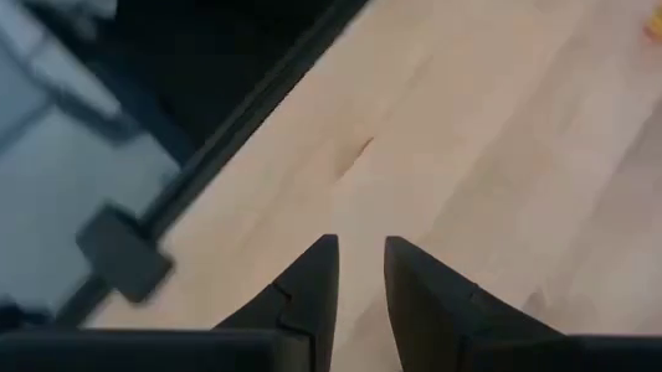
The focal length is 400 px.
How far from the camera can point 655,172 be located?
15.8cm

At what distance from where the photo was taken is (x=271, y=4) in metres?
0.253

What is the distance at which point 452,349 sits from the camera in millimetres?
63

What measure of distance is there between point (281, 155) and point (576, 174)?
133 mm

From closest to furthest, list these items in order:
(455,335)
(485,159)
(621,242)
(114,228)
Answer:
(455,335), (621,242), (485,159), (114,228)

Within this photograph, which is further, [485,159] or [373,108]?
[373,108]

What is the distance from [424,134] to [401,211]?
40mm

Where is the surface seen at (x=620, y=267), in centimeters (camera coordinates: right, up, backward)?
(10.7, -3.0, -14.9)

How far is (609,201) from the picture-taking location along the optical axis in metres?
0.158

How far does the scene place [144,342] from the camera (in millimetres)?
34

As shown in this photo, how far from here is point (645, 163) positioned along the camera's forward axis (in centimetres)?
16.0

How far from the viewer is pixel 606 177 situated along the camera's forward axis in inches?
6.37

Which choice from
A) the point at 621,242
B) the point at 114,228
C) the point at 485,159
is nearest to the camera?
the point at 621,242

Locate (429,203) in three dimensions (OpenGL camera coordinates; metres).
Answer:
(0.043, -0.008, -0.176)

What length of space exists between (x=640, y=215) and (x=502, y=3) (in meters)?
0.123

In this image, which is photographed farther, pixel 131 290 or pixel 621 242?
pixel 131 290

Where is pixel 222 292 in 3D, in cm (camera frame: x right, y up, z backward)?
(-4.9, -4.8, -18.3)

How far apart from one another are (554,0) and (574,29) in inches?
0.81

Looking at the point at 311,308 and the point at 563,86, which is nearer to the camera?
the point at 311,308

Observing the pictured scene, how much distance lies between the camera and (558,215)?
0.528 ft

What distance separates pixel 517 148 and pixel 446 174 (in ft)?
0.107

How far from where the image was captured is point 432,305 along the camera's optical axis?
2.79 inches

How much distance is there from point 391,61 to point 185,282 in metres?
0.151
